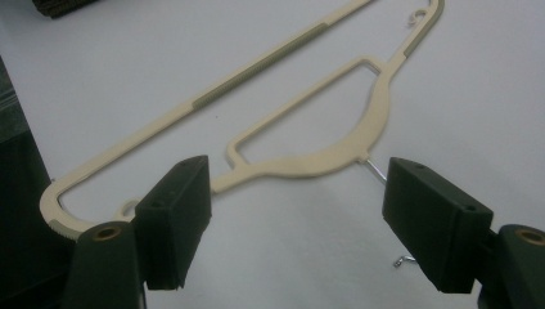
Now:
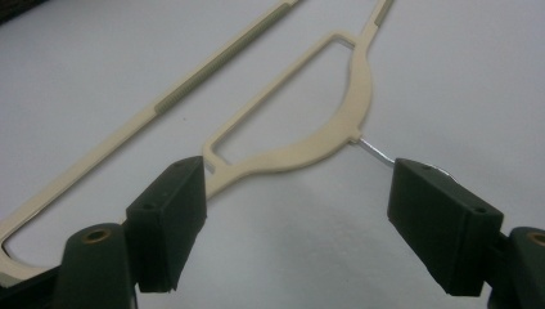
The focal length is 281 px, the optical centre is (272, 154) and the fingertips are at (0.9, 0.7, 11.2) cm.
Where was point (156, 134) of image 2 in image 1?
[190, 127]
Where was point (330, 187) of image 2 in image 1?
[333, 198]
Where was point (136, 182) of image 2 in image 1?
[167, 166]
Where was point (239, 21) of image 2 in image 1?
[279, 33]
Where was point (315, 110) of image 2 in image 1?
[332, 127]
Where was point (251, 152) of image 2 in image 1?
[268, 156]
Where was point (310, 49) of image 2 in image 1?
[338, 69]
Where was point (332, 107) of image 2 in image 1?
[348, 127]
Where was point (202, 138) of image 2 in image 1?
[229, 136]
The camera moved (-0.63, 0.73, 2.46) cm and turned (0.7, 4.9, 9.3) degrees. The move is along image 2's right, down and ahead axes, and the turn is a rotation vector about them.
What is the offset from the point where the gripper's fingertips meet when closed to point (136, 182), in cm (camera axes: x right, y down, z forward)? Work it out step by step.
Match in image 1: (167, 166)
Lens distortion: small
With the camera's turn undone = (167, 166) rotated by (-0.7, -4.9, -9.3) degrees = (142, 189)
Disparity in y = 189 - 182 = 7 px, too small to triangulate
Depth by eye ~ 18.5 cm
Right of the camera = (x - centre x) * depth / focal length = (136 - 272) * 18.5 / 281 = -9.0 cm
Down from the camera = (y - centre y) * depth / focal length = (182 - 154) * 18.5 / 281 = 1.8 cm
Offset = (right, down, depth) - fingertips = (-9.0, 1.8, 18.5) - (0.9, 0.7, 11.2) = (-9.9, 1.1, 7.3) cm
Between the fingers? no
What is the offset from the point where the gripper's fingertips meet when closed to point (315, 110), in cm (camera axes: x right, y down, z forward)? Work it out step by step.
Match in image 1: (332, 127)
Lens distortion: small
With the camera's turn undone = (332, 127) rotated by (-0.7, -4.9, -9.3) degrees = (303, 124)
Disparity in y = 124 - 110 = 14 px
Pixels from centre = 124 - 154 = -30 px
Depth = (focal length * move down - pixels from centre * move ahead) / disparity = (281 * 0.73 - (-30) * 2.46) / 14 = (205.13 - (-73.8)) / 14 = 278.93 / 14 = 19.9 cm
Right of the camera = (x - centre x) * depth / focal length = (315 - 272) * 19.9 / 281 = 3.0 cm
Down from the camera = (y - centre y) * depth / focal length = (110 - 154) * 19.9 / 281 = -3.1 cm
Offset = (right, down, depth) - fingertips = (3.0, -3.1, 19.9) - (0.9, 0.7, 11.2) = (2.1, -3.8, 8.7) cm
Between the fingers? no
